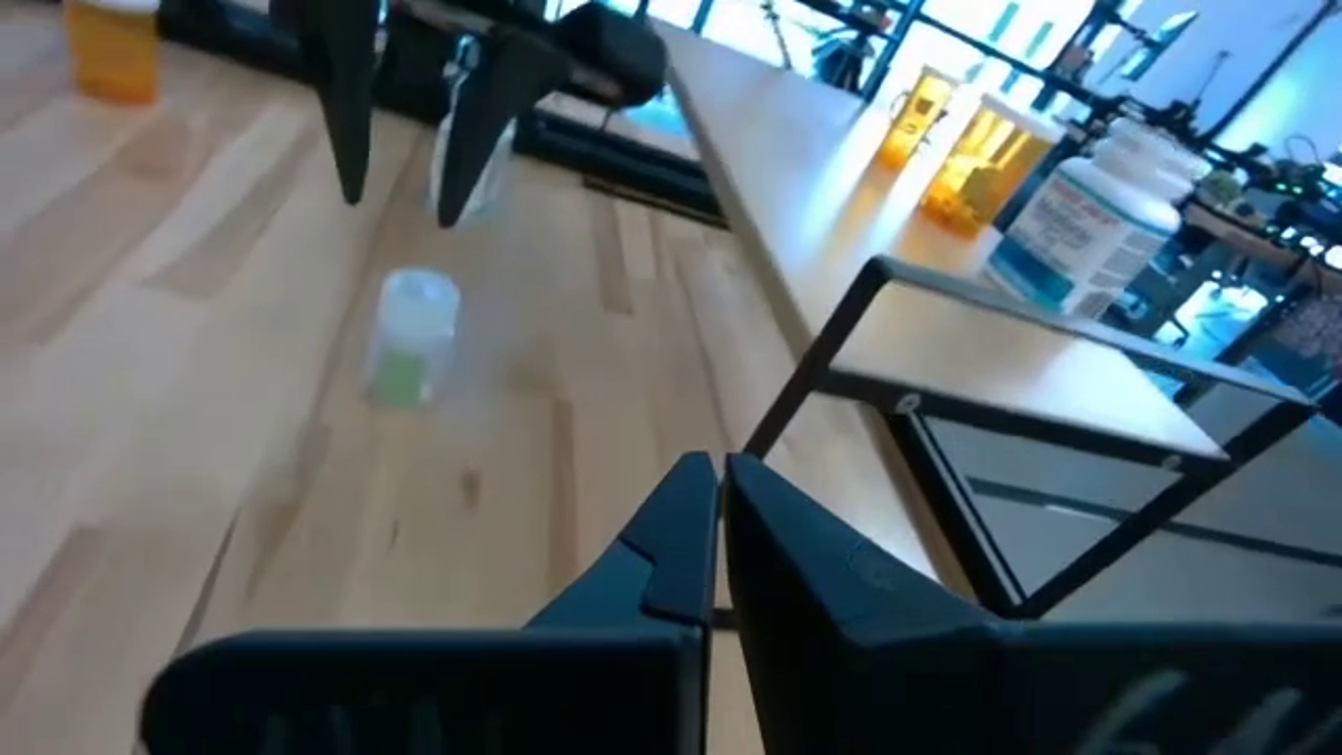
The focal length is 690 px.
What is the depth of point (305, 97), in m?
0.506
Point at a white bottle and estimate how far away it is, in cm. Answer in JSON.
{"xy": [1097, 221], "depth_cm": 27.7}
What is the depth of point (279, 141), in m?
0.448
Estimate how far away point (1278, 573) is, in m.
2.399
